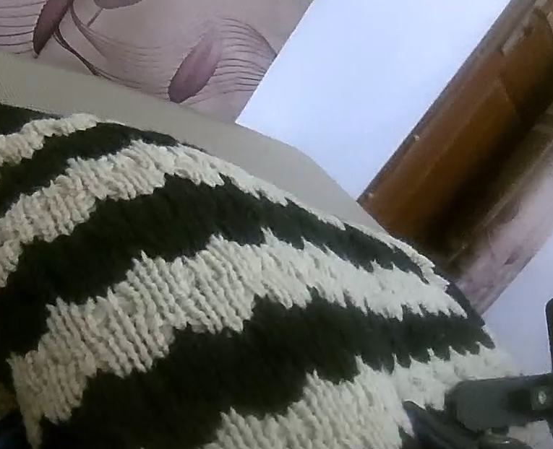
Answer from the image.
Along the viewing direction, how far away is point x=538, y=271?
55.2 inches.
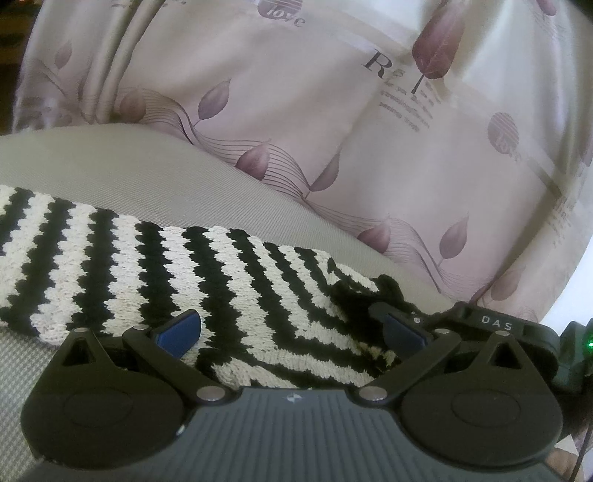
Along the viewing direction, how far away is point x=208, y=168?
17.4 inches.
